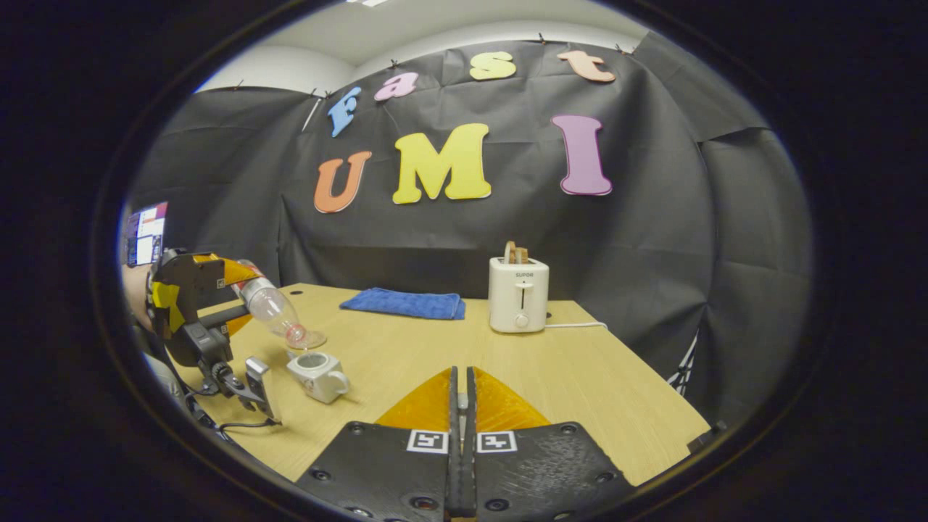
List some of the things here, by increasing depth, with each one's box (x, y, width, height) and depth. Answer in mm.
1. white mug: [287, 352, 63, 52]; 196 mm
2. white toaster: [488, 257, 61, 76]; 462 mm
3. purple letter: [552, 115, 60, 81]; 536 mm
4. blue towel: [339, 288, 126, 32]; 632 mm
5. yellow letter: [392, 123, 99, 81]; 676 mm
6. blue letter: [328, 86, 33, 52]; 829 mm
7. orange letter: [314, 152, 58, 61]; 858 mm

